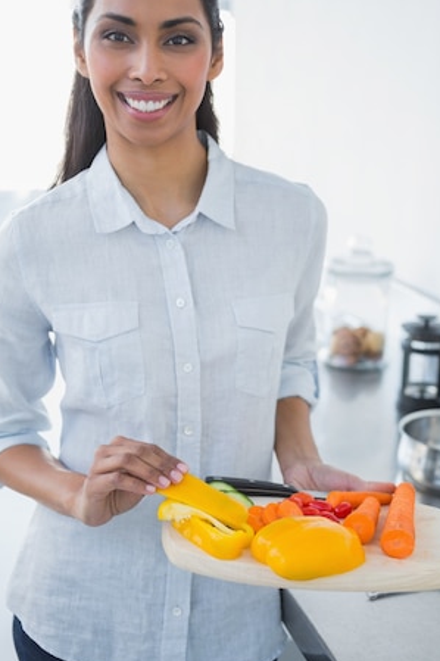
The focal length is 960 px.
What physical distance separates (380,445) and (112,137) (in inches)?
30.0

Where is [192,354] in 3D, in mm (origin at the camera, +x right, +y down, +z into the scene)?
(-31, 26, 1074)

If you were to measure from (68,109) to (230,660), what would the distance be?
2.27 ft

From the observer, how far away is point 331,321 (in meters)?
2.10

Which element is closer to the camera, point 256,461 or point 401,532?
point 401,532

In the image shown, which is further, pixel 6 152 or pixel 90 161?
pixel 6 152

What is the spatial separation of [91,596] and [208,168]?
519 mm

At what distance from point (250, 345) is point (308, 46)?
169cm

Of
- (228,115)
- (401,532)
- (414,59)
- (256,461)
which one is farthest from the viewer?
(228,115)

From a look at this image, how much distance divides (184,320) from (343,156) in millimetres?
1452

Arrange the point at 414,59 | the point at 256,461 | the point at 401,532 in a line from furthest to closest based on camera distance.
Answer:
1. the point at 414,59
2. the point at 256,461
3. the point at 401,532

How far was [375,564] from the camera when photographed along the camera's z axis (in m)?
0.96

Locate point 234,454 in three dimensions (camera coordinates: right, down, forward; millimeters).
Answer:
(17, 144, 1116)

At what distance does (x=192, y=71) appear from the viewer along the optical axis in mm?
1025

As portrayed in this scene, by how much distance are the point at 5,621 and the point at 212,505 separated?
4.88 feet

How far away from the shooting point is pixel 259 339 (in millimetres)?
1106

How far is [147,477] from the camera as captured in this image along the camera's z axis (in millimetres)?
938

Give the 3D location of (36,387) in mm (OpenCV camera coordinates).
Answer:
(-219, 68, 1143)

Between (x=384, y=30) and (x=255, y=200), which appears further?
(x=384, y=30)

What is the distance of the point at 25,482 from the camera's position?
1083mm

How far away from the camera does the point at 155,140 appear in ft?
3.43

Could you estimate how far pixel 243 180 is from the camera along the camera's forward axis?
1146mm

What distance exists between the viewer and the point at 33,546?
115cm
